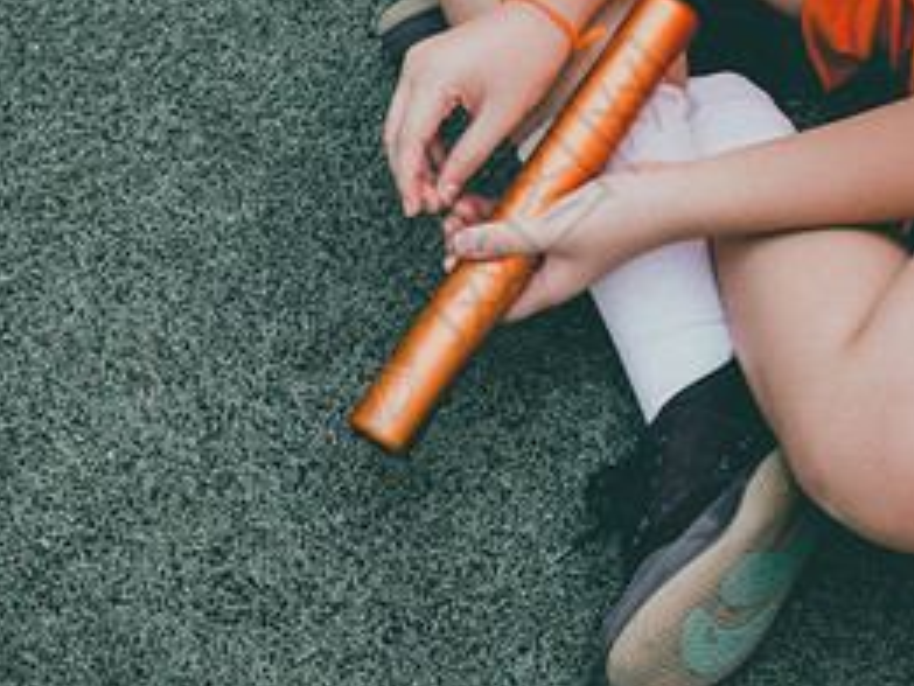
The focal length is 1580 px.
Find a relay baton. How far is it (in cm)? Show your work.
Pixel: (520, 201)
Endpoints: (372, 439), (677, 1)
Size in the image = sqrt((677 - 372)**2 + (439 - 1)**2) = 534 px
Actual size ~ 30.2 cm
Depth = focal length * actual size / size in the image = 1580 * 30.2 / 534 = 89.4 cm
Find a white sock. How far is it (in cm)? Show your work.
Pixel: (663, 278)
Endpoints: (656, 92), (660, 411)
Size in the image = sqrt((660 - 656)**2 + (411 - 92)**2) = 319 px
Actual size ~ 18.9 cm
Depth = focal length * actual size / size in the image = 1580 * 18.9 / 319 = 93.6 cm
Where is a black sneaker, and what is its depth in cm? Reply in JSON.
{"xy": [698, 544], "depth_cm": 88.5}
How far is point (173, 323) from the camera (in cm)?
103.7
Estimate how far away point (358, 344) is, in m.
1.031
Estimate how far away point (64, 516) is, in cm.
100.3
